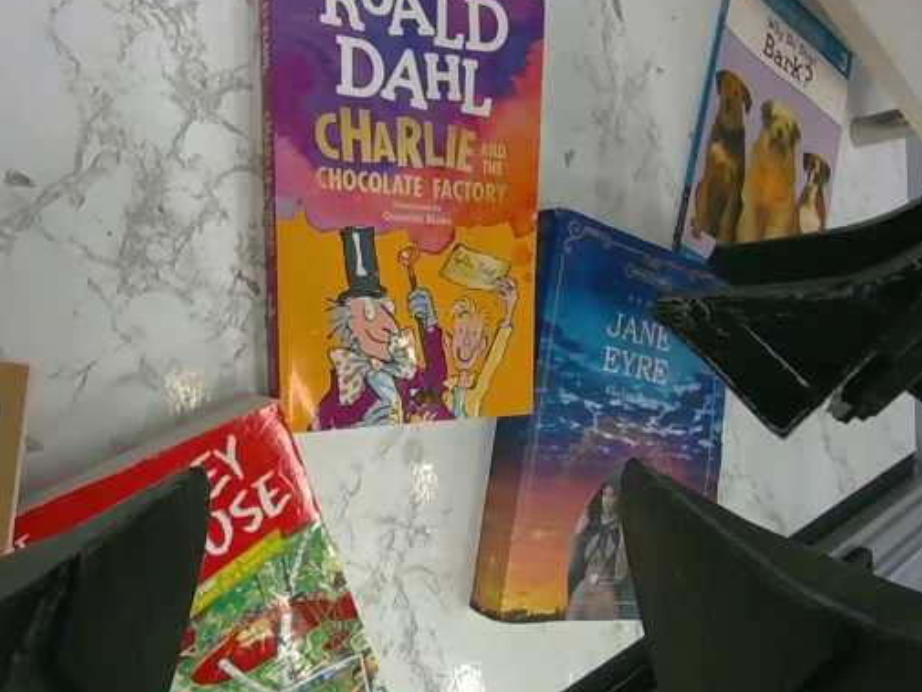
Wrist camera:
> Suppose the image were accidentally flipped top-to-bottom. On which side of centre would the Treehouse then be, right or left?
Left
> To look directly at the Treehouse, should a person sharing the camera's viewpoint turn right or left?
Left
